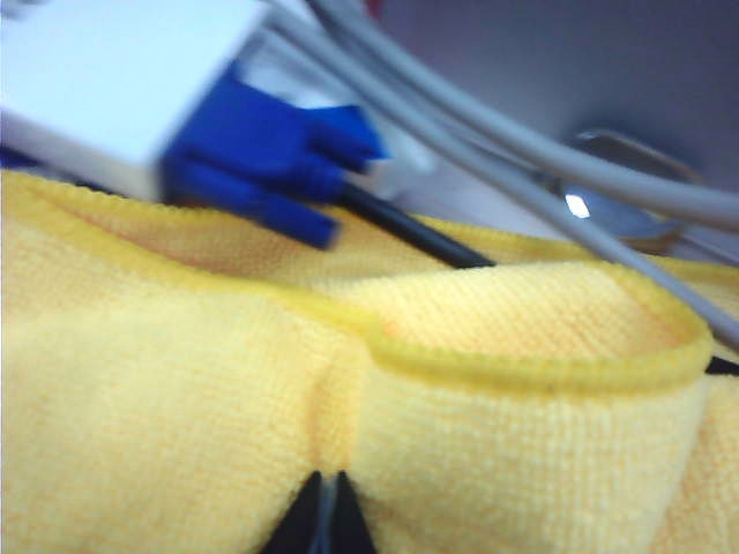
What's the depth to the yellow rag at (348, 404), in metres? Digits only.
0.099
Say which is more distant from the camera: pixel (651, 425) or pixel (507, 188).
pixel (507, 188)
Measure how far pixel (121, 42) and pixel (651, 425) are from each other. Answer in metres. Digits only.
0.126
